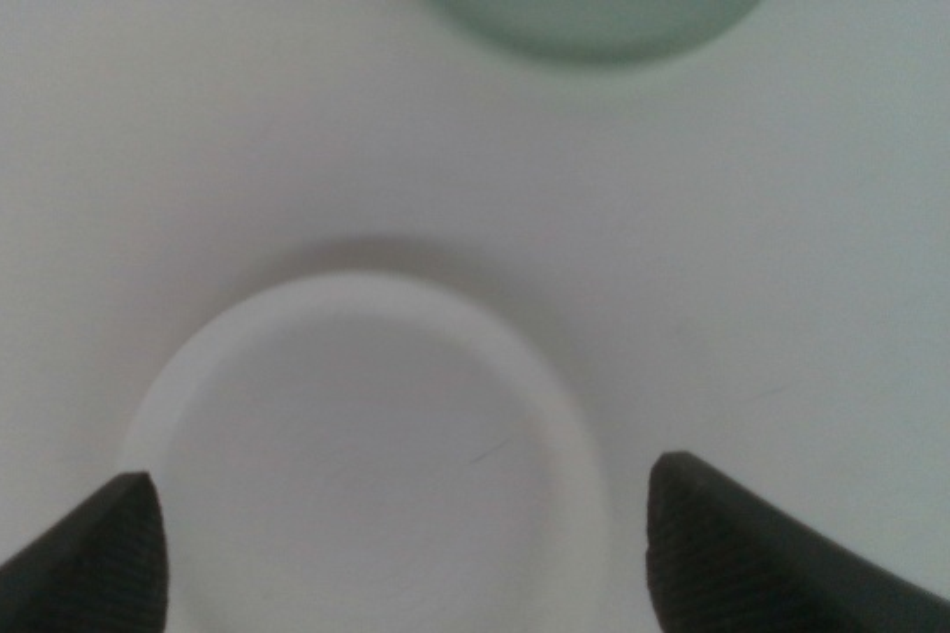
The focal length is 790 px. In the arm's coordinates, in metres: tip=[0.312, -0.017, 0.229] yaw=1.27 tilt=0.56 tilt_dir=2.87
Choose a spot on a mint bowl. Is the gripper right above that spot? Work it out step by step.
Mint bowl: pixel (588, 27)
Going straight down, the gripper lands at: (418, 481)
Error right in the image ~ 0.083 m
Error up in the image ~ 0.189 m
Image right, in the arm's axes = (cos(yaw), sin(yaw)) = (cos(1.27), sin(1.27)) = (0.296, 0.955)
Image up, in the arm's axes = (-sin(yaw), cos(yaw)) = (-0.955, 0.296)
Move = error right * image right + error up * image up = 0.083 * (0.296, 0.955) + 0.189 * (-0.955, 0.296) = (-0.156, 0.135) m
New position = tip + move = (0.312, -0.017) + (-0.156, 0.135) = (0.156, 0.118) m
Distance to move = sqrt((-0.156)**2 + 0.135**2) = 0.206 m
Lined up (within 0.02 m)? 0.206 >= 0.02, so no
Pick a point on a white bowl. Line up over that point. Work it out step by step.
White bowl: pixel (372, 459)
Going straight down, the gripper lands at: (418, 481)
Error right in the image ~ -0.018 m
Error up in the image ~ 0.009 m
Image right, in the arm's axes = (cos(yaw), sin(yaw)) = (cos(1.27), sin(1.27)) = (0.296, 0.955)
Image up, in the arm's axes = (-sin(yaw), cos(yaw)) = (-0.955, 0.296)
Move = error right * image right + error up * image up = -0.018 * (0.296, 0.955) + 0.009 * (-0.955, 0.296) = (-0.014, -0.015) m
New position = tip + move = (0.312, -0.017) + (-0.014, -0.015) = (0.298, -0.032) m
Distance to move = sqrt((-0.014)**2 + (-0.015)**2) = 0.021 m
Already lined up (within 0.02 m)? 0.021 >= 0.02, so no
